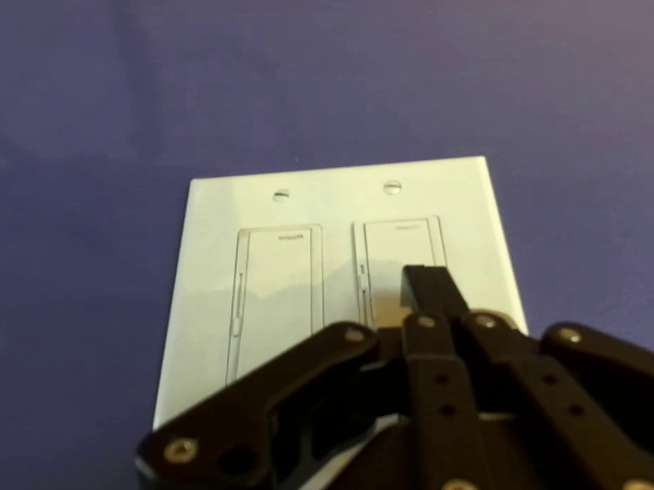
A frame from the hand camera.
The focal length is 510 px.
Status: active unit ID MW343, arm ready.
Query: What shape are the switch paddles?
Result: Tall rectangles
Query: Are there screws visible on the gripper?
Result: Yes, there are.
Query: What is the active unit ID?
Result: MW343
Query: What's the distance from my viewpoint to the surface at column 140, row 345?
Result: About 0.194 meters
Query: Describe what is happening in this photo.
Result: A black gripper is reaching toward a pale switch plate on a blue-purple surface. The plate holds two rocker-style switches side by side, with screws above them.
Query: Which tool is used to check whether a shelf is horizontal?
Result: A spirit level
